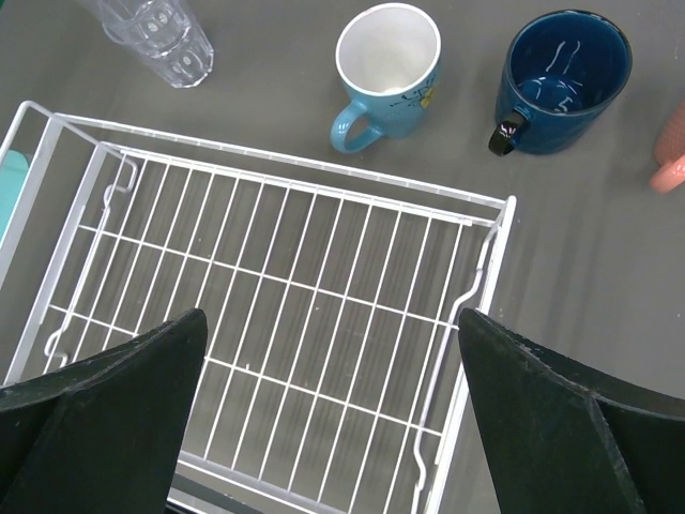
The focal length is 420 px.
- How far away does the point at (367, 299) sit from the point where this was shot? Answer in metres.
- Looks like 0.398 metres.
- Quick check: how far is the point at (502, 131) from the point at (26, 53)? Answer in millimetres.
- Close to 604 millimetres.
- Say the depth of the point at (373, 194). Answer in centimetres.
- I'd say 41.8 centimetres.
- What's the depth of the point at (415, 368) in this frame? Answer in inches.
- About 14.9 inches from the camera.
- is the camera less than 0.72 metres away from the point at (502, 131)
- Yes.
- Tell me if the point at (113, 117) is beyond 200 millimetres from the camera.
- Yes.
